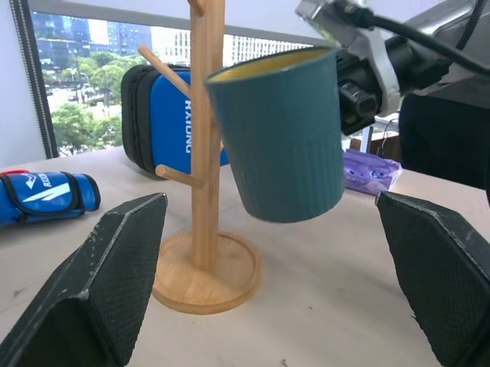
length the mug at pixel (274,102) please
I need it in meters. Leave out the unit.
0.125
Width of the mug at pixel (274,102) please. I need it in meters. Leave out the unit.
0.076
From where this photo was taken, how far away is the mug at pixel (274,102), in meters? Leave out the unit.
0.167
